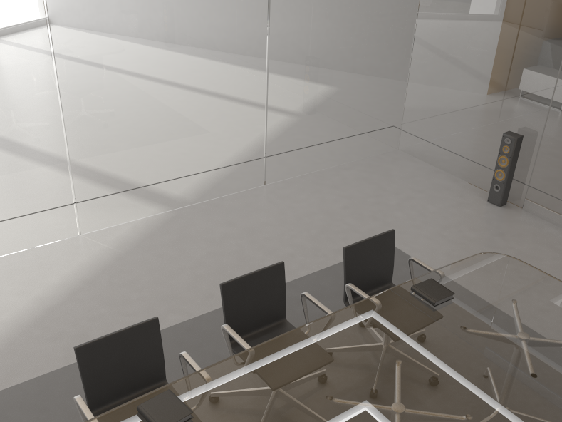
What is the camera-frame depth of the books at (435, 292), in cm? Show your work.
Opposite edges: (411, 288), (453, 295)
Actual span across the view ≈ 24.1 cm
Span in pixels = √((453 - 411)² + (295 - 288)²) = 43 px
Focal length ≈ 630 px
Distance from the camera = focal length · actual span / span in pixels = 630 · 24.1 / 43 = 353.1 cm
